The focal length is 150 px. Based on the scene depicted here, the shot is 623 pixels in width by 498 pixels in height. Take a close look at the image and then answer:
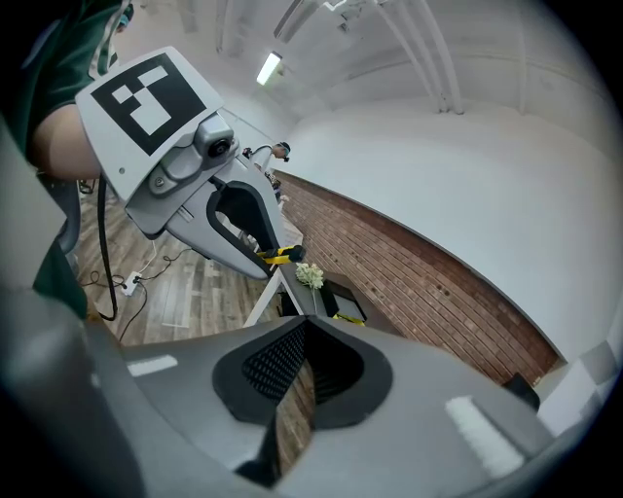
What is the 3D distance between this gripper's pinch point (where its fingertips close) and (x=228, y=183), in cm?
12.0

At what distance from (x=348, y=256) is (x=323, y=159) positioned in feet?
5.138

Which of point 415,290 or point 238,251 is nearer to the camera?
point 238,251

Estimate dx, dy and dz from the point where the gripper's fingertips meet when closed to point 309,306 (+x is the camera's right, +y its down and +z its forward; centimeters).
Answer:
(0.5, 24.4, 56.6)

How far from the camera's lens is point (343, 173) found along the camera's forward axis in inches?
66.86

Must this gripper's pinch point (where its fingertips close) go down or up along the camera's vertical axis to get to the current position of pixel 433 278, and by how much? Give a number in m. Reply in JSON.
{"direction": "down", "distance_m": 0.200}

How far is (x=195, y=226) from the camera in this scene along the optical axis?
8.6 centimetres

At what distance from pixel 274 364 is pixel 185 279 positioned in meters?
1.579

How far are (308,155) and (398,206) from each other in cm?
204.4

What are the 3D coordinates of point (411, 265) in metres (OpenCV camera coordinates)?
(0.820, 0.164, 1.049)

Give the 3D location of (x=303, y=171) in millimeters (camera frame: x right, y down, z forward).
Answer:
(-107, -1265, 2402)

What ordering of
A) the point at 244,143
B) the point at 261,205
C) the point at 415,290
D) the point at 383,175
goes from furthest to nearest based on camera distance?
the point at 244,143
the point at 383,175
the point at 415,290
the point at 261,205

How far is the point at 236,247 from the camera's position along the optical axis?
105mm

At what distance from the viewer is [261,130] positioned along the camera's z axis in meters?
3.190

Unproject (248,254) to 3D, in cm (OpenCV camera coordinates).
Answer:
(-4.9, 0.8, 11.3)

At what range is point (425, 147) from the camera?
100.1 cm

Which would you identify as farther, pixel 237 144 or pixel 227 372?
pixel 237 144

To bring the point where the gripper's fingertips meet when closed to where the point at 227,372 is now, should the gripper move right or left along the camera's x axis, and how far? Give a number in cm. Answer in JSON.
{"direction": "left", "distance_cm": 2.4}

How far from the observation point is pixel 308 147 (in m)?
2.570

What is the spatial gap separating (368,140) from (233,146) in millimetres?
2034

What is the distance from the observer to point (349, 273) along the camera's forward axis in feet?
4.700

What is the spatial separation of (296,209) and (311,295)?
190.3 centimetres

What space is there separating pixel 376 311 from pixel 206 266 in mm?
1729

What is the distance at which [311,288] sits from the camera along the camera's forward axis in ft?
2.700

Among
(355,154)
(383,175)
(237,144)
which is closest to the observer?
(237,144)

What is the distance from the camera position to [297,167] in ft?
8.548

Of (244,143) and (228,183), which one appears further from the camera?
(244,143)
